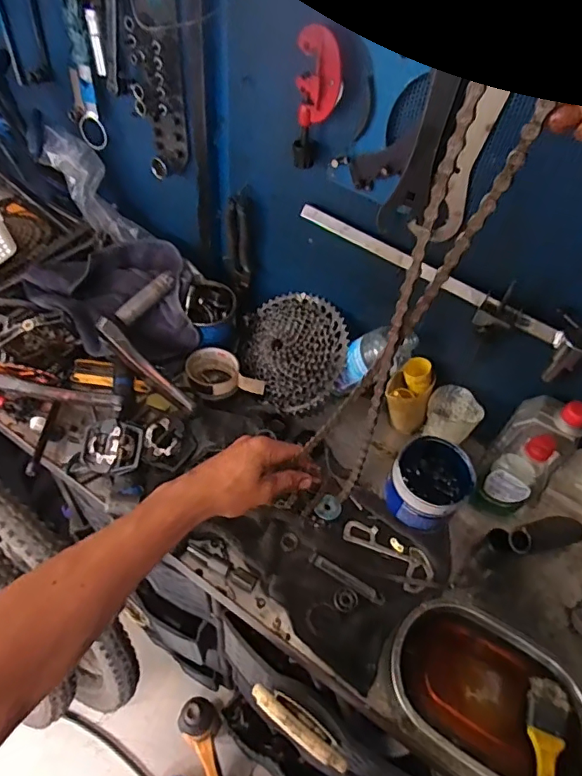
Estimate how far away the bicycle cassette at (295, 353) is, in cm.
79.6
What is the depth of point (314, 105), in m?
0.581
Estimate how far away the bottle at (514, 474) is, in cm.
68.4
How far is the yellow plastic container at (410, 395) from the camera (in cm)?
77.3
